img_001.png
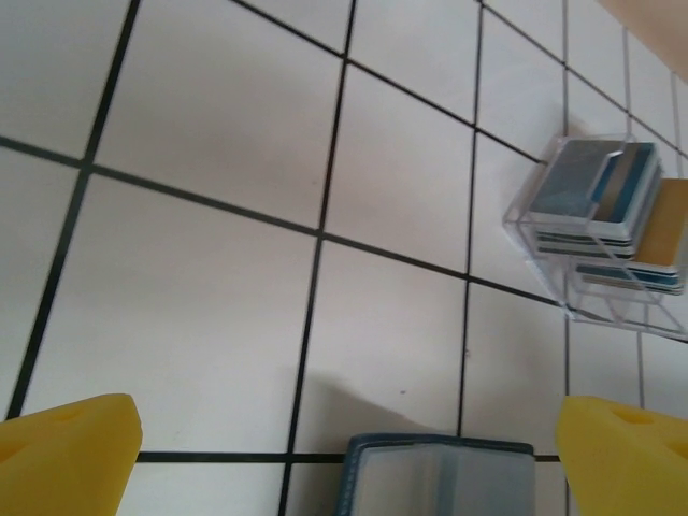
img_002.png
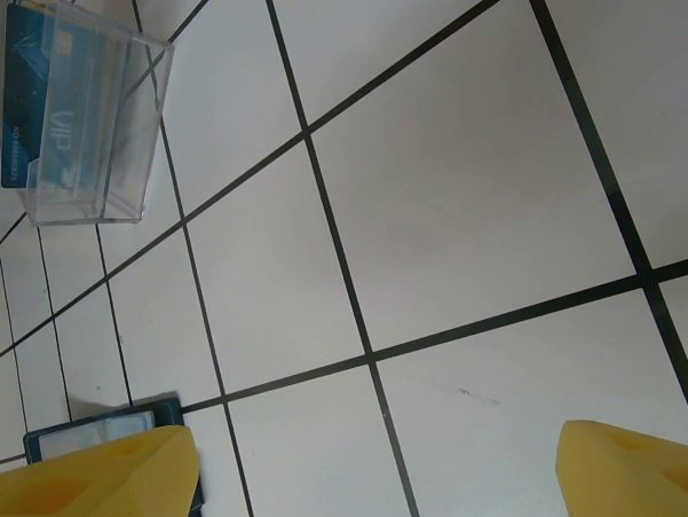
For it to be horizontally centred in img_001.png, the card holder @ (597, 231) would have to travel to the left.
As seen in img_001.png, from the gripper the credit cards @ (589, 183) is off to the right.
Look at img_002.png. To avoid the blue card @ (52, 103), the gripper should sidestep right.
